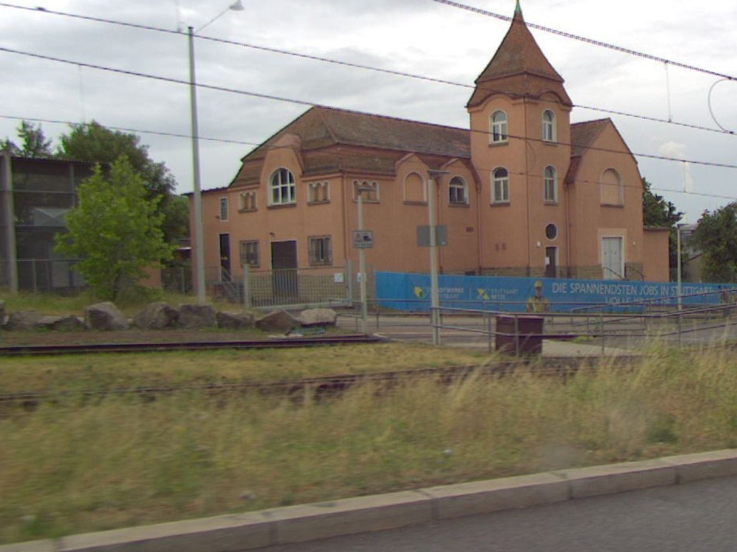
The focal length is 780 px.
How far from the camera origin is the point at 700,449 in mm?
6500

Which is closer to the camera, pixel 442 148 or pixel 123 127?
pixel 442 148

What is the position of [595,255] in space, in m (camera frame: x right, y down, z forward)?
(15.93, -1.43, 53.22)

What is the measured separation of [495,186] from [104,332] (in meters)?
34.6

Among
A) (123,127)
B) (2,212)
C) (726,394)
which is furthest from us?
(123,127)

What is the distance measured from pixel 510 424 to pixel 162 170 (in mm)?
55300

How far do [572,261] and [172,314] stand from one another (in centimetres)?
3483

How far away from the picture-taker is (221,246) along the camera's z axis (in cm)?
5407

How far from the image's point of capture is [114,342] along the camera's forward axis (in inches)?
755

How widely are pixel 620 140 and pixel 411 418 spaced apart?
2049 inches

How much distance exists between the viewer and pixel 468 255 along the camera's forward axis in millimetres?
51788

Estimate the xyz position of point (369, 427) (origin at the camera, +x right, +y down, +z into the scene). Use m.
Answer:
(0.03, 1.45, 7.84)

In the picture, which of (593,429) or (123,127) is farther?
(123,127)

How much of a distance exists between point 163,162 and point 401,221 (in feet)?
72.1

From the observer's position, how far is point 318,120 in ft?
158

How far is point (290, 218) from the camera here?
1883 inches

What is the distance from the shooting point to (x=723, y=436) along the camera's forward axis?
685 cm

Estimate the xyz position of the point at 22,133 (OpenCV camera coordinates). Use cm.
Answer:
(-2208, -888, 5538)

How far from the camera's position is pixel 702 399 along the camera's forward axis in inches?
333

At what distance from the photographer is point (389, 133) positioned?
50.5m

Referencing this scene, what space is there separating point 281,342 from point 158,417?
11.5m

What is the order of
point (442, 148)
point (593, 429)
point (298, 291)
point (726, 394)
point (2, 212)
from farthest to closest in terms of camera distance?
point (442, 148) → point (298, 291) → point (2, 212) → point (726, 394) → point (593, 429)

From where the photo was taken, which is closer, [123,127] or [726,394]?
[726,394]
